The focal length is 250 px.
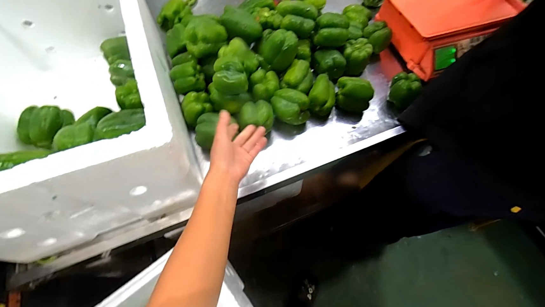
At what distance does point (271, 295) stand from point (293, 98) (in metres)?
0.888

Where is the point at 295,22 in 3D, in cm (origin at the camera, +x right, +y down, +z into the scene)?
(5.7, -32.2, 61.6)

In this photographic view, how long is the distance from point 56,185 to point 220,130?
0.221 m

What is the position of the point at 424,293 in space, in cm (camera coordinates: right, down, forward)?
(70.6, 65.1, 116.5)

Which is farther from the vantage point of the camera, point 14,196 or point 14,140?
point 14,140

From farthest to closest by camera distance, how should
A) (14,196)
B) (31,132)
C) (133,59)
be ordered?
(31,132) > (133,59) > (14,196)

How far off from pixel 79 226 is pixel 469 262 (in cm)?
148.2

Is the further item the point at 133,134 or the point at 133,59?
the point at 133,59

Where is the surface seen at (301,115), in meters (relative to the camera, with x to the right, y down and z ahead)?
(0.068, -0.090, 0.589)

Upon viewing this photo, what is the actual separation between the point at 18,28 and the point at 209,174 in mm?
644

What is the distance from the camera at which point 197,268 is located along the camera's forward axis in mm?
287

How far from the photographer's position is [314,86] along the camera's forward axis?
609 mm

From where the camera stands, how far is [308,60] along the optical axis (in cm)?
66.1

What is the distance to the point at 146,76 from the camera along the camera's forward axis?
0.379 m

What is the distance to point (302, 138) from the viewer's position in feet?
2.128

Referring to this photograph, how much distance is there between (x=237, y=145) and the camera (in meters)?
0.457

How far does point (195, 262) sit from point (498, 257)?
56.59 inches

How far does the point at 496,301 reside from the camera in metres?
1.093

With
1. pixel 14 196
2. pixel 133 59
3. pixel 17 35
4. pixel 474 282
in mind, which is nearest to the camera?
pixel 14 196

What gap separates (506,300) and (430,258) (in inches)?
12.40

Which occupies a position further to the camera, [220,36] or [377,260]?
[377,260]

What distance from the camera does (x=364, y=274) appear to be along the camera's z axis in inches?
44.74

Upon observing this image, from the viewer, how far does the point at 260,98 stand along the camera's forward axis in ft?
1.976
